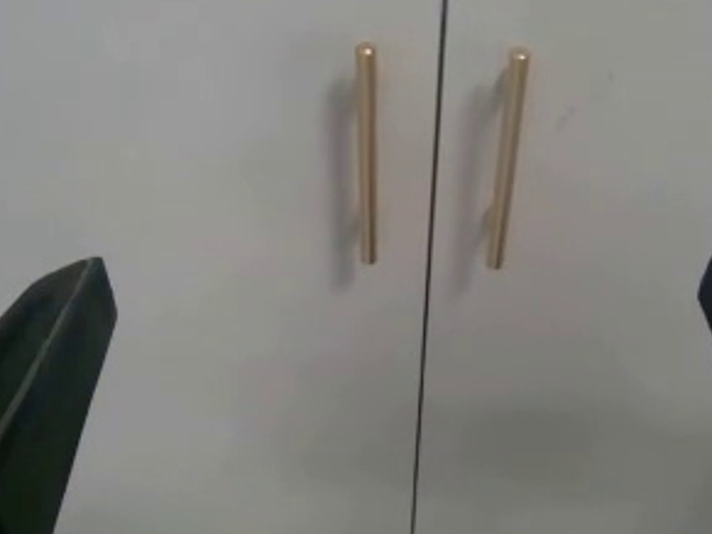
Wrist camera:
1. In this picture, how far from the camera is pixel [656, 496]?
69.4 centimetres.
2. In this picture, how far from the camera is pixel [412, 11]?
41.6 centimetres.
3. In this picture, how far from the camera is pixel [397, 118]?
46.0 centimetres.
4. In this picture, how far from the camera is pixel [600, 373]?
59.5 centimetres.
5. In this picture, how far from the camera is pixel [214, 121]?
46.6 centimetres.
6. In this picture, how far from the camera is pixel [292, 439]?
66.2 centimetres.
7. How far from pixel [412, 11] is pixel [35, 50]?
20.7 centimetres.
